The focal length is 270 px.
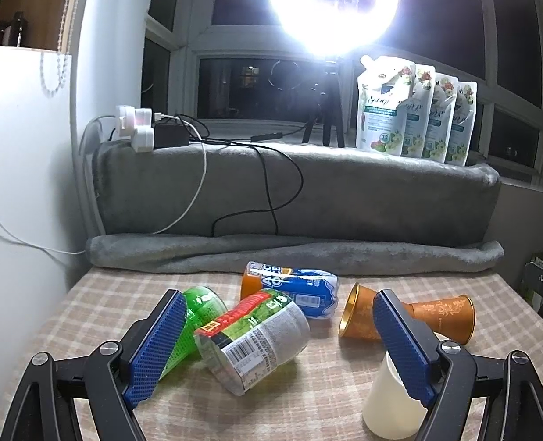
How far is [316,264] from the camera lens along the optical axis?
426 mm

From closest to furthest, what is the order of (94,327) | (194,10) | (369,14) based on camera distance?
(94,327) → (369,14) → (194,10)

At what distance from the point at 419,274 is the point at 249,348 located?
36.7 centimetres

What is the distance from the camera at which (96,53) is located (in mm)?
384

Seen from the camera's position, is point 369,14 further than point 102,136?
No

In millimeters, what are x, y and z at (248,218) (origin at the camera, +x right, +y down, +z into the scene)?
(-39, -4, 444)

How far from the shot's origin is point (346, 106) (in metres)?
1.002

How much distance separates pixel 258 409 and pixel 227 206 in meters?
0.308

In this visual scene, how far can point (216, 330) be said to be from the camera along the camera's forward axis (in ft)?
0.728

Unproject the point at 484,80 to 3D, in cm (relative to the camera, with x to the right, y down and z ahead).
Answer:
(117.7, -78.0, 99.4)

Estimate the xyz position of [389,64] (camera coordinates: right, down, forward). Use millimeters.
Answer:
(245, -329, 458)

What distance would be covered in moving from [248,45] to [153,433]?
3.957 ft

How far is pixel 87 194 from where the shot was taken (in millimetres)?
415

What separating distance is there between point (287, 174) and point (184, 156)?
16.7cm

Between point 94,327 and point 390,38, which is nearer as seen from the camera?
point 94,327

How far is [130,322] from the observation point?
0.303 meters

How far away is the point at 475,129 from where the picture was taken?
112.5 cm

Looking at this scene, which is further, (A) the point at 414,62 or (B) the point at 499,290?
(A) the point at 414,62

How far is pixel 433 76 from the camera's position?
447 millimetres

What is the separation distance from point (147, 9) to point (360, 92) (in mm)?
629

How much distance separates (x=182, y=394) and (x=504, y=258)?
0.756 m

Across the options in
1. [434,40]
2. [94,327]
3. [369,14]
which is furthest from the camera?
[434,40]

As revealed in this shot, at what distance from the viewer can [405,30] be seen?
0.938m
